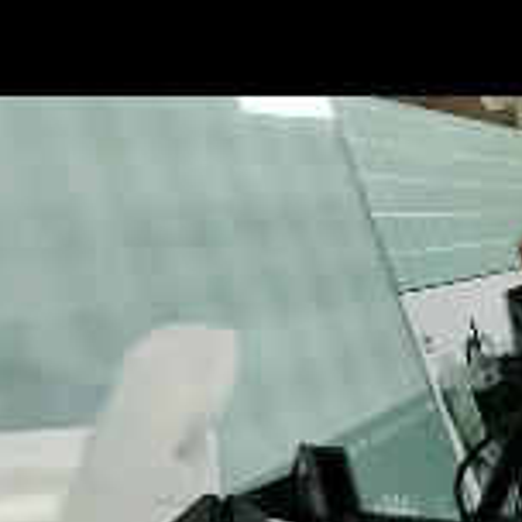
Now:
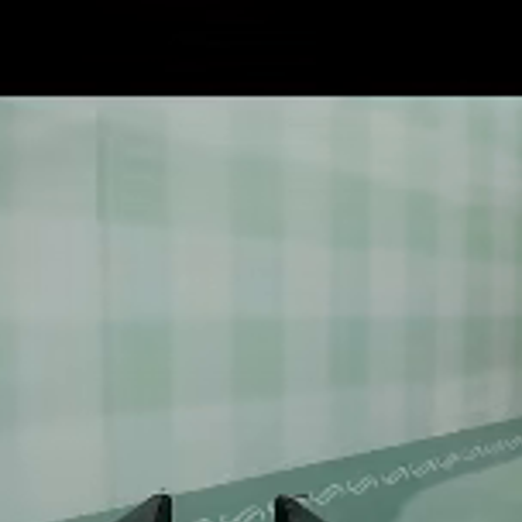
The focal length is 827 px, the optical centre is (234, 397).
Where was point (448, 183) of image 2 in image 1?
[117, 299]
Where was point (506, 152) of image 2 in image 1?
[177, 250]
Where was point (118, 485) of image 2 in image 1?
out of view
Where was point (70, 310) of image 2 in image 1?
out of view
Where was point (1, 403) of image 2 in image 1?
out of view
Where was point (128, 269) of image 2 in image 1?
out of view
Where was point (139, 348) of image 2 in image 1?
out of view
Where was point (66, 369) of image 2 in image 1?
out of view
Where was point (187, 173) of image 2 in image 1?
out of view
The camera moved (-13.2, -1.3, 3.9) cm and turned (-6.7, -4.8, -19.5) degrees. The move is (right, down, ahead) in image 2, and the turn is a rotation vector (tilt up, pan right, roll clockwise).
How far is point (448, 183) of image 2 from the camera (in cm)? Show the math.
Same point in image 1: (117, 299)
Lens distortion: small
Corrected for the turn = (117, 299) rotated by (6.7, 4.8, 19.5) degrees = (240, 179)
Parallax in x = 240 - 448 = -208 px
Pixels from centre = 240 - 234 = 6 px
Depth = (focal length * move right - pixels from centre * move ahead) / parallax = (827 * (-13.2) - 6 * 3.9) / (-208) = (-10916.4 - 23.4) / (-208) = -10939.8 / (-208) = 52.6 cm
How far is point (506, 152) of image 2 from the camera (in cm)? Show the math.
Same point in image 1: (177, 250)
Lens distortion: small
Corrected for the turn = (177, 250) rotated by (6.7, 4.8, 19.5) degrees = (315, 150)
Parallax in x = 315 - 506 = -191 px
Pixels from centre = 315 - 234 = 81 px
Depth = (focal length * move right - pixels from centre * move ahead) / parallax = (827 * (-13.2) - 81 * 3.9) / (-191) = (-10916.4 - 315.9) / (-191) = -11232.3 / (-191) = 58.8 cm
